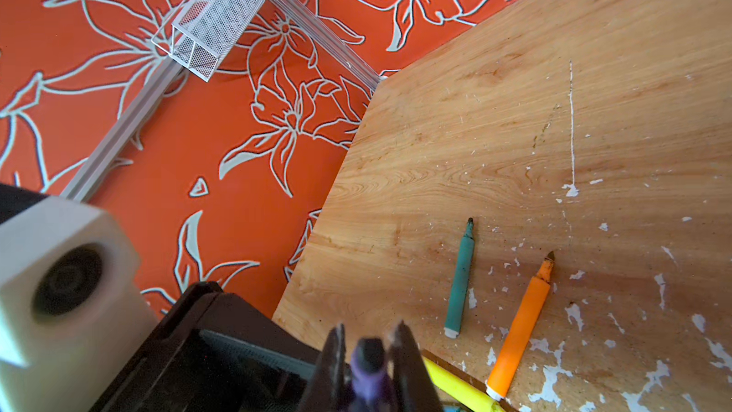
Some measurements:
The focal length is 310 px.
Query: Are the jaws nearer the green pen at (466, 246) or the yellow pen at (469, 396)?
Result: The yellow pen.
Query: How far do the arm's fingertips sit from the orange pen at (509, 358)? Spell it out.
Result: Nine inches.
